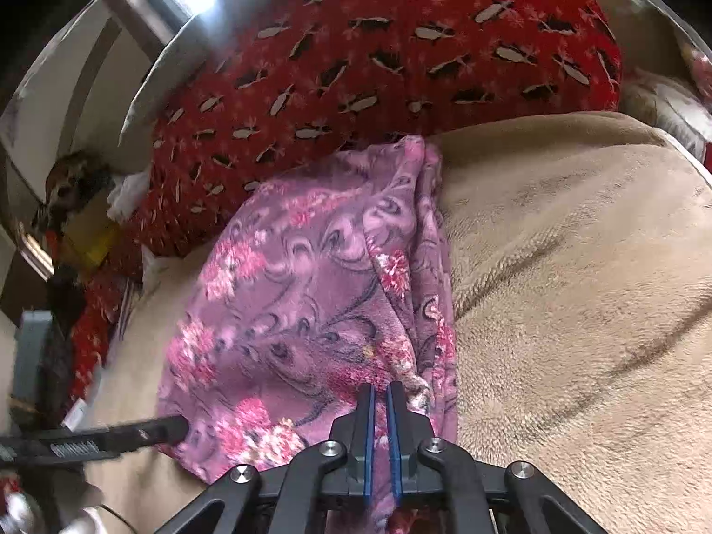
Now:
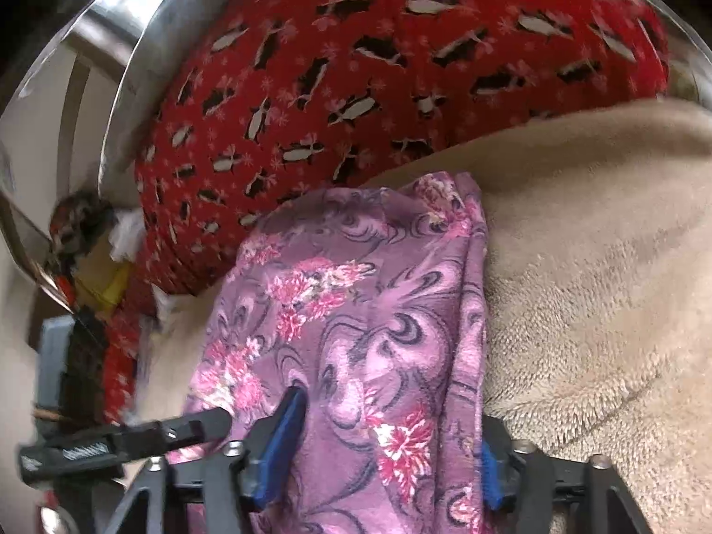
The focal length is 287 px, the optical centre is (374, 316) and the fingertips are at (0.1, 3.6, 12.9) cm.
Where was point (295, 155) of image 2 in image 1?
[305, 133]
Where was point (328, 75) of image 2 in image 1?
[345, 74]
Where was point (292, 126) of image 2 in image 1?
[308, 109]
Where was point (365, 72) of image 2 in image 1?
[373, 77]
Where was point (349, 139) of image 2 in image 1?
[352, 126]
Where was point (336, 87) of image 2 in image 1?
[349, 84]
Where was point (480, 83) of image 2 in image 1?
[459, 95]
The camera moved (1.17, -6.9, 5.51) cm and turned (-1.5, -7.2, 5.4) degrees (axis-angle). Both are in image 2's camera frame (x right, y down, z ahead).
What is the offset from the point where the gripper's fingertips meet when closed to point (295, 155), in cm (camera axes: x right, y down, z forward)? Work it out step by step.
In image 1: (305, 133)
Lens distortion: too large to triangulate
Depth by eye ≈ 26.3 cm
Right of the camera ≈ -8.5 cm
Down from the camera ≈ -17.1 cm
Offset = (right, down, depth) - fingertips = (-8.5, -17.1, 26.3) - (0.1, 3.6, 12.9) = (-8.6, -20.7, 13.4) cm
Would closing now pinch that exact spot? no
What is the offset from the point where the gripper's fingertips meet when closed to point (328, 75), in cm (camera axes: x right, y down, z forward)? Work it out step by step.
In image 1: (345, 74)
Lens distortion: too large to triangulate
Depth by eye ≈ 18.6 cm
Right of the camera ≈ -4.2 cm
Down from the camera ≈ -21.4 cm
Offset = (right, down, depth) - fingertips = (-4.2, -21.4, 18.6) - (0.1, 3.6, 12.9) = (-4.3, -25.0, 5.7) cm
Would closing now pinch that exact spot? no
